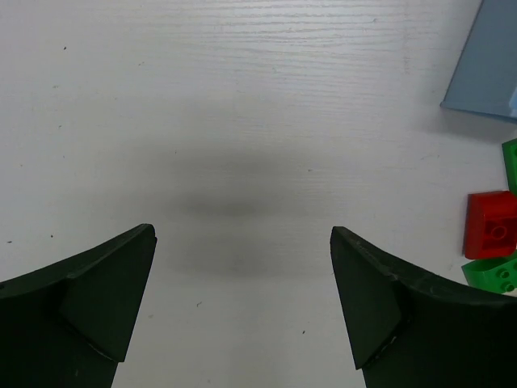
- If fog creeps into the image from the top edge, which of the green brick near [510, 145] or the red lego near [490, 230] is swallowed first?
= the green brick
- In standard image coordinates, is the x value of the green brick near [510, 145] greater than half the image width?
= yes
- Where would the green brick near [510, 145] land, top or bottom, once the image is given a quarter-turn counterclockwise?
= top
- Swinging the camera right or left would put the red lego near [490, 230] farther from the centre of view. Which is it?
= left
